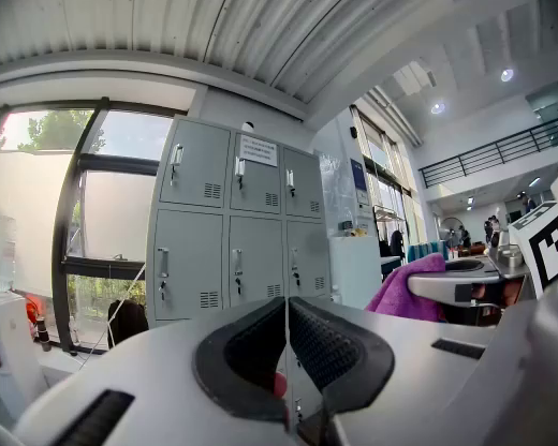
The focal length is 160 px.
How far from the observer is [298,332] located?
9.0 cm

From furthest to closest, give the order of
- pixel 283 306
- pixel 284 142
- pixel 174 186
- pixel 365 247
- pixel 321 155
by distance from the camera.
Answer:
1. pixel 284 142
2. pixel 321 155
3. pixel 365 247
4. pixel 174 186
5. pixel 283 306

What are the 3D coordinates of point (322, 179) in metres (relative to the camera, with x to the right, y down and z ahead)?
(0.321, -0.322, 1.148)

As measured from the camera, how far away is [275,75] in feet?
4.333

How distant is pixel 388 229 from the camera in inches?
119.87

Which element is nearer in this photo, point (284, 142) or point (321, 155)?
point (321, 155)

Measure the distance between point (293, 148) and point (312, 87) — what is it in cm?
122.2

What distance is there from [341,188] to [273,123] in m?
0.986

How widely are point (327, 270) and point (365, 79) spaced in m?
1.749

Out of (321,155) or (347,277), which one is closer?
(347,277)

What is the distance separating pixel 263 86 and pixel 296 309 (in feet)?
6.529

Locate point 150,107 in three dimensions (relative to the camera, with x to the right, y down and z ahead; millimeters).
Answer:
(-1268, -1123, 1140)

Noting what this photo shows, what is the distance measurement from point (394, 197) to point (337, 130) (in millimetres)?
2780

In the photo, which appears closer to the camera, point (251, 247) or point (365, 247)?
point (251, 247)

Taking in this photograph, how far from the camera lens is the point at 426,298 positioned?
131mm

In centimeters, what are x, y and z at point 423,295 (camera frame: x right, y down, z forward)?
(15.5, 7.9, 13.1)

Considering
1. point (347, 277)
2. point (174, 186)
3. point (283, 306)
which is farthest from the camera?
point (347, 277)

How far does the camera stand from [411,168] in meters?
4.744

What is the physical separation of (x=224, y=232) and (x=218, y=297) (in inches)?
10.62

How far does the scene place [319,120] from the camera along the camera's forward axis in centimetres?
170.8

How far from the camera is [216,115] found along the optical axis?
47.77 inches

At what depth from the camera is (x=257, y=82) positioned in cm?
136.0

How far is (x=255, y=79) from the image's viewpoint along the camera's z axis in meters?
1.364
